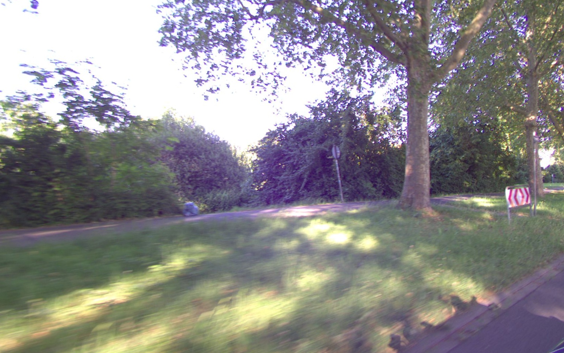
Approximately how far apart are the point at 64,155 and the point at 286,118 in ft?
57.3

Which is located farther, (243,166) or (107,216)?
(243,166)

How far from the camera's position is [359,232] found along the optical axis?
304 inches

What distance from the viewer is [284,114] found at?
86.5 feet

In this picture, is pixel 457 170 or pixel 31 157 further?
pixel 457 170

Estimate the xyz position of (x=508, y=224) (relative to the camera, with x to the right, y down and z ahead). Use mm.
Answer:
(5723, 1163, 9444)

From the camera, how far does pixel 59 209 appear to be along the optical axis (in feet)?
30.8

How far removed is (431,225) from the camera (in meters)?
9.63

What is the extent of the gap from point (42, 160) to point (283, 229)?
6760 mm

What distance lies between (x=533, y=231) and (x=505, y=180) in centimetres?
3392

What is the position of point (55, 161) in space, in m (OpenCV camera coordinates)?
(-6.29, -0.41, 9.74)

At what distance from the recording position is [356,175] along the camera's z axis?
68.5 ft

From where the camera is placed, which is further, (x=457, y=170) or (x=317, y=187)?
(x=457, y=170)

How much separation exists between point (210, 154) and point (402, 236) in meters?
18.3

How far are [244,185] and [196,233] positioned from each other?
51.4 feet

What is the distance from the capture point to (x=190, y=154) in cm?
2445

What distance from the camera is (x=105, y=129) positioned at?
11016 mm

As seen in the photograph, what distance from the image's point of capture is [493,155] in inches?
1330

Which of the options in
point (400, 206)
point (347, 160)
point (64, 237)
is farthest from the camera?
point (347, 160)

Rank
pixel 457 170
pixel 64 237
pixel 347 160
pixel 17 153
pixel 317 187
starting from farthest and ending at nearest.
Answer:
1. pixel 457 170
2. pixel 347 160
3. pixel 317 187
4. pixel 17 153
5. pixel 64 237

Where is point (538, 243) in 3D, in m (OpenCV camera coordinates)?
(5.31, 1.34, 7.74)

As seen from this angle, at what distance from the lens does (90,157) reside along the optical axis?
11399 millimetres

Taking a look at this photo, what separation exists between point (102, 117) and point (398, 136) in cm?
1753
